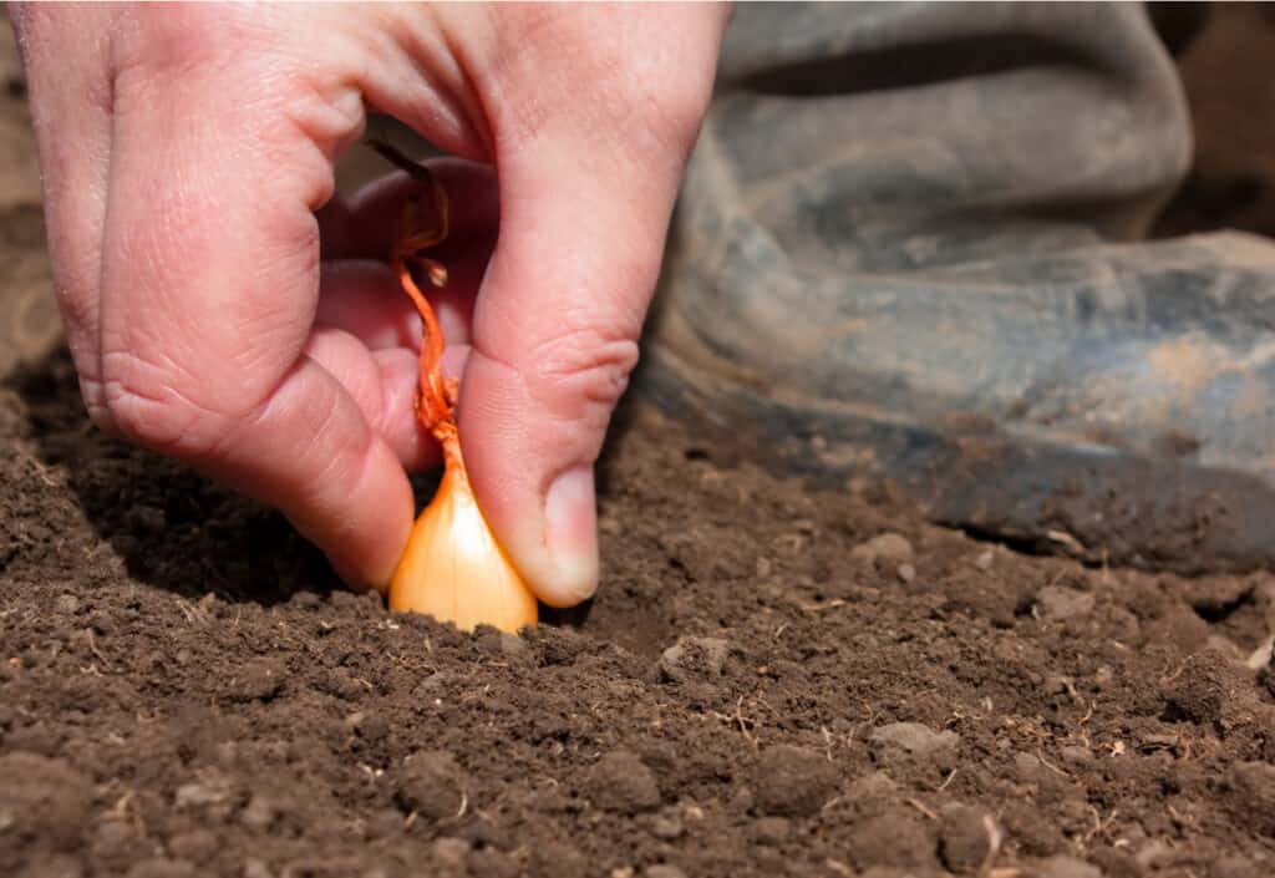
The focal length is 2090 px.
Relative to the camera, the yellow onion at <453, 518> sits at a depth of 29.1 centimeters.
